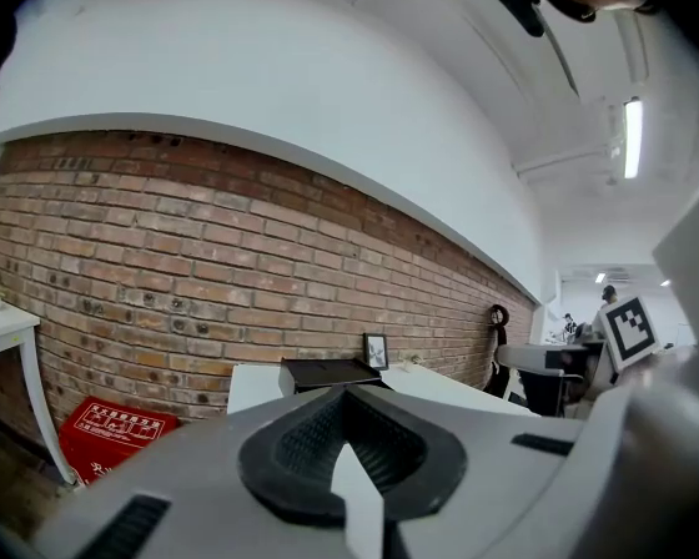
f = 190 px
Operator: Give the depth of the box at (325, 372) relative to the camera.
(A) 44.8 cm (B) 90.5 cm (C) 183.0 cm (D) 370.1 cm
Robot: A
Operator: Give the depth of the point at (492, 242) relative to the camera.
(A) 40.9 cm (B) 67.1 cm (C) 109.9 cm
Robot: C
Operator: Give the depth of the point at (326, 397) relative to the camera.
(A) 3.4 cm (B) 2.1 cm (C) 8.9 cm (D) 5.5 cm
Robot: C
